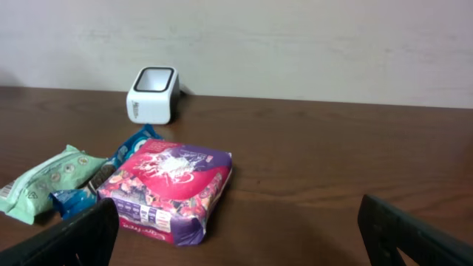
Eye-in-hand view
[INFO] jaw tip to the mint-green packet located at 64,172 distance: 0.31 m
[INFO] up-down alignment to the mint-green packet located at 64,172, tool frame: 0.11 m down
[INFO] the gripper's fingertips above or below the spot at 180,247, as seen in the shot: above
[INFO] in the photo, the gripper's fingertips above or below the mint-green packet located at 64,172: below
